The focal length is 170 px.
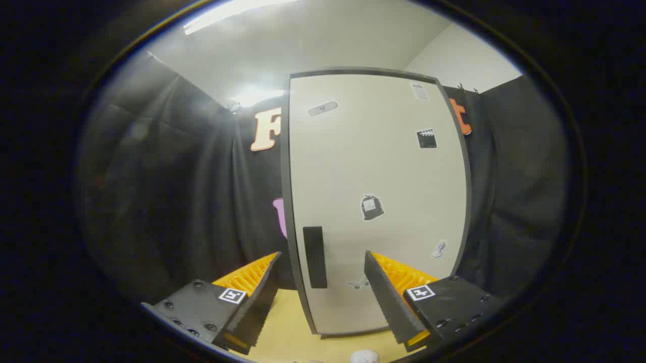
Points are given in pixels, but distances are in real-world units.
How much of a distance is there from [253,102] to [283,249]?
1088mm

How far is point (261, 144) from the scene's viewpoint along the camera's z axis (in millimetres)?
849

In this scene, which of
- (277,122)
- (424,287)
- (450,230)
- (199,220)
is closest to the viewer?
(424,287)

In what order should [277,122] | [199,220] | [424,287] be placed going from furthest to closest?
1. [277,122]
2. [199,220]
3. [424,287]

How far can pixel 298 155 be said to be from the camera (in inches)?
10.55

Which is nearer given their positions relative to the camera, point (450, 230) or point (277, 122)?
point (450, 230)

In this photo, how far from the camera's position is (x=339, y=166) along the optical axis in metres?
0.265

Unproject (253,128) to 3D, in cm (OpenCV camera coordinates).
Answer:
(-45.1, -41.6, 87.1)

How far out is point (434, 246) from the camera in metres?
0.252

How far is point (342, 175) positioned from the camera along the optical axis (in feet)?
0.867

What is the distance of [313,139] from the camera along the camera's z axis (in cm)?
26.8

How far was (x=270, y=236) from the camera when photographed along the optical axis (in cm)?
82.8

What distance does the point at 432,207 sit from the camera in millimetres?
255

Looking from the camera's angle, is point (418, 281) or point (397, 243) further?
point (397, 243)

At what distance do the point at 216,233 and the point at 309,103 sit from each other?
861 mm

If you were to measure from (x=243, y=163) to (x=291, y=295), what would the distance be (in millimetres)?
872

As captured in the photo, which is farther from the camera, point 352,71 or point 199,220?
point 199,220

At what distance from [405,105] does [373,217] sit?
258 mm

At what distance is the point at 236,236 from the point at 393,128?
3.153ft

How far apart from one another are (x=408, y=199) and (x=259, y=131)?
0.900m

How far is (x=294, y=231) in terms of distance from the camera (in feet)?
0.852

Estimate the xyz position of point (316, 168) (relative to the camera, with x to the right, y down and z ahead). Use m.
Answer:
(-0.018, -0.036, 0.266)

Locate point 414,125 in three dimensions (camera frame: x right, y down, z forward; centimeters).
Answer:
(16.5, -13.7, 26.2)
